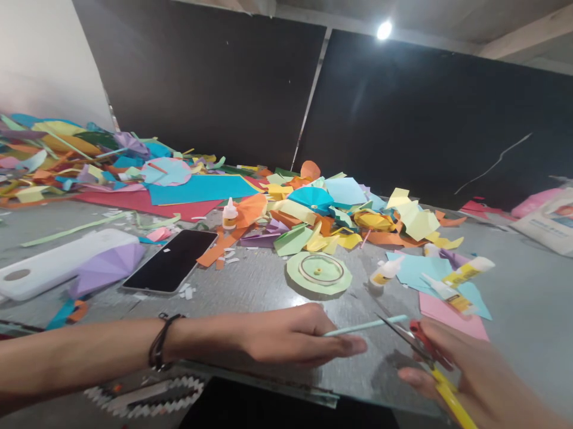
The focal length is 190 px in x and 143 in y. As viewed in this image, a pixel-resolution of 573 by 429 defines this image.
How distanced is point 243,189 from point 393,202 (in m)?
0.486

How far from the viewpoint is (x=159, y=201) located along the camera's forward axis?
0.527m

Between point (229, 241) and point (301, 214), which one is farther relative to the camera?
point (301, 214)

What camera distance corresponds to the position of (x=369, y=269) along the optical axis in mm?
410

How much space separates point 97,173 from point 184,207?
0.252 m

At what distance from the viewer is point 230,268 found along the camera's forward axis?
354 millimetres

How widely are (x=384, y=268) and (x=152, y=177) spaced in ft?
2.253

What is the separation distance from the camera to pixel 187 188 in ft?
2.019

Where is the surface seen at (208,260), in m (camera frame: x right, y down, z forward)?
(-0.139, 0.110, 0.355)

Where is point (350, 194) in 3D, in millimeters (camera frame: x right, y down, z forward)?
(205, -86, 606)

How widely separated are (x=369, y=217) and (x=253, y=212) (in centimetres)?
30.3

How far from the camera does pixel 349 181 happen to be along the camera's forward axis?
2.112 feet

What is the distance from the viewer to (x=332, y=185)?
0.639m

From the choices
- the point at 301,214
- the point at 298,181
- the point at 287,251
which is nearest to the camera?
the point at 287,251

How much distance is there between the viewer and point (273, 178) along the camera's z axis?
29.20 inches

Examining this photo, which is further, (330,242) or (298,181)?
(298,181)

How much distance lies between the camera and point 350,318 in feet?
0.988

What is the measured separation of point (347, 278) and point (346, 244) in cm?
13.2

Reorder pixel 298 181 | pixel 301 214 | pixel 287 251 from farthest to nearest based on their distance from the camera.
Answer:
1. pixel 298 181
2. pixel 301 214
3. pixel 287 251

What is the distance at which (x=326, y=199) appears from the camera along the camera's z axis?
517 millimetres

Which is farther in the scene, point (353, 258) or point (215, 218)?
point (215, 218)

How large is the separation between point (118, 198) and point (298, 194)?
0.455 metres

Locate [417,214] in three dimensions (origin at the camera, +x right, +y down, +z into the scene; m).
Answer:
(0.382, -0.001, 0.548)
